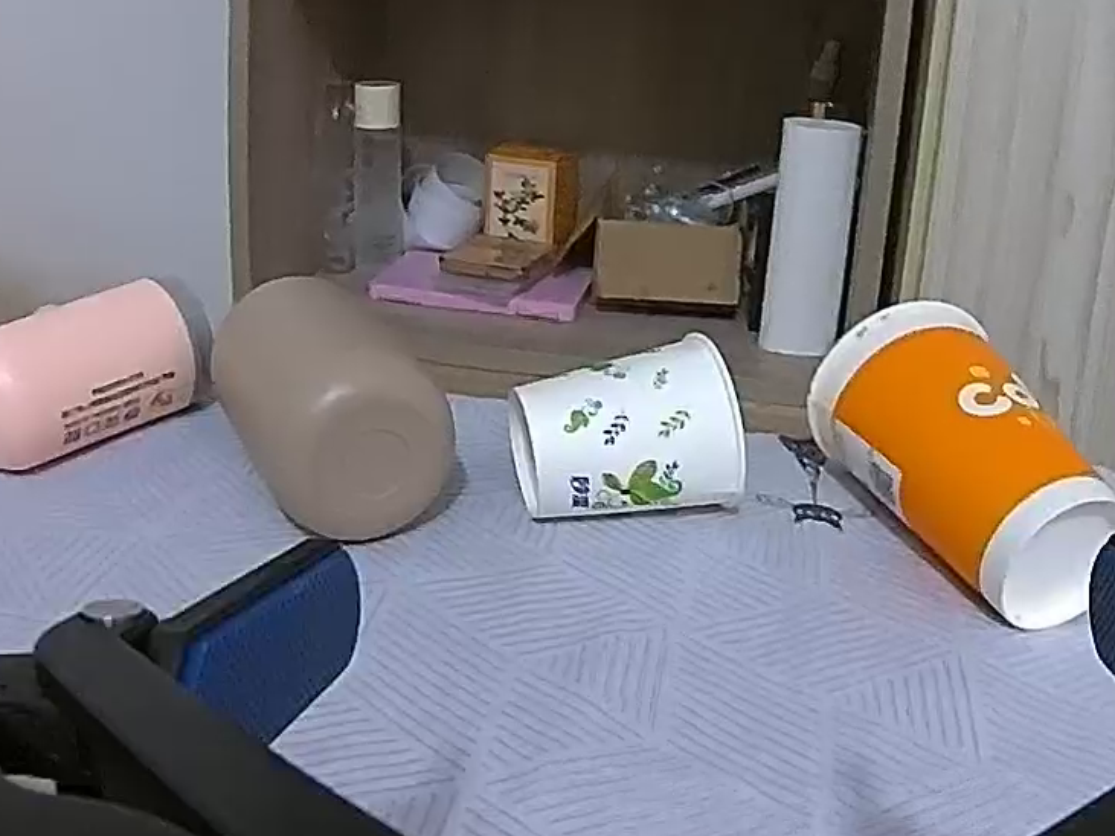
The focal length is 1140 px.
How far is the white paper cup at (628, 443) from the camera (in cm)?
43.6
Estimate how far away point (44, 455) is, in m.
0.41
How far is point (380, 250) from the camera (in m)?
0.97
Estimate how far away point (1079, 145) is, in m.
0.68
